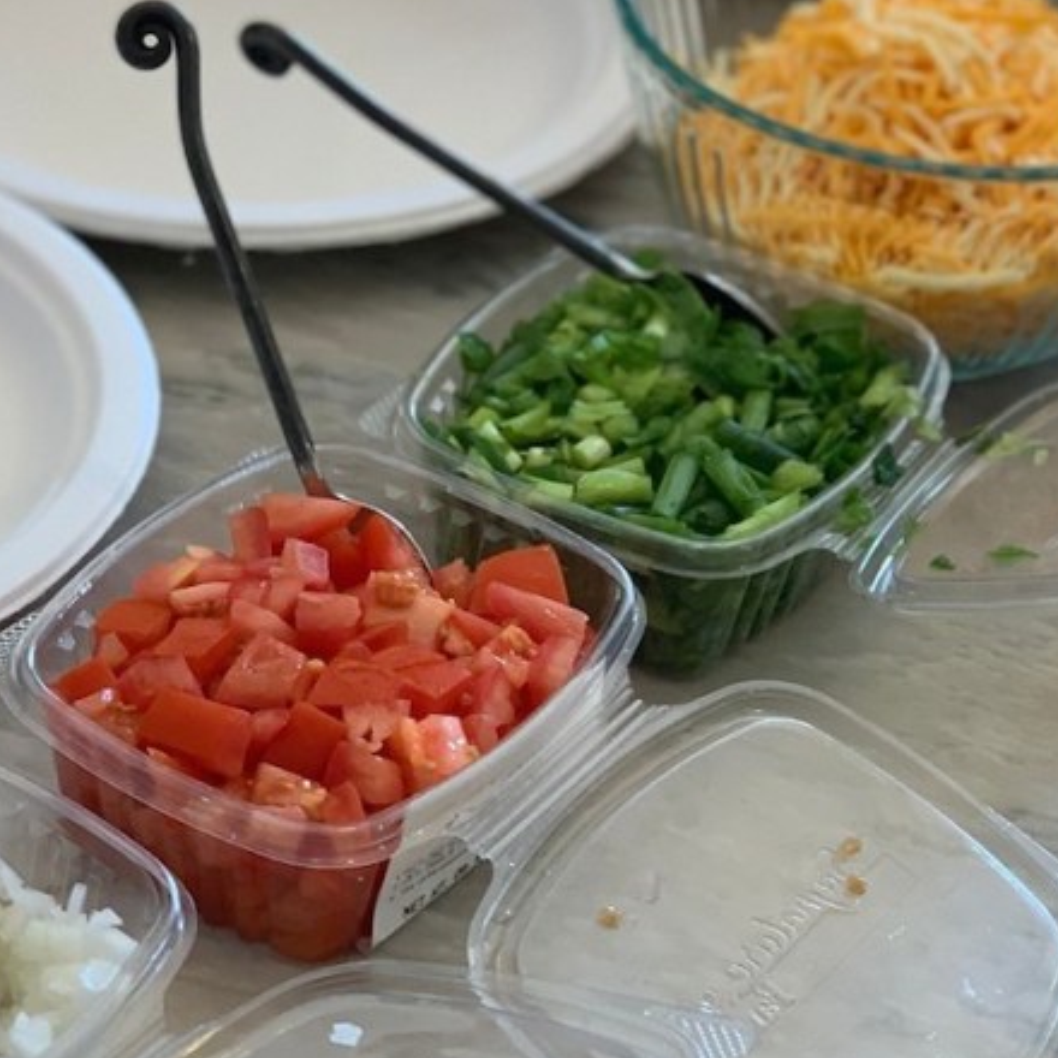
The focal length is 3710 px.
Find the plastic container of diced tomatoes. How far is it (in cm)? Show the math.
Position in the image: (289, 847)
Opposite edges: (58, 773), (645, 623)
Apparent size = √((645 − 58)² + (773 − 623)²) = 606 px
Physical size ≈ 14.1 cm
Depth = focal length × physical size / apparent size = 3710 × 14.1 / 606 = 86.3 cm
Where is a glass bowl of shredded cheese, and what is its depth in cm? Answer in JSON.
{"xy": [929, 87], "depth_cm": 104.8}
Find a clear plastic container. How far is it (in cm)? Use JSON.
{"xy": [999, 486], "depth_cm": 96.2}
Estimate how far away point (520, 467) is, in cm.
94.5
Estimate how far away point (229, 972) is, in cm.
86.8
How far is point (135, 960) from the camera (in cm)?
80.9
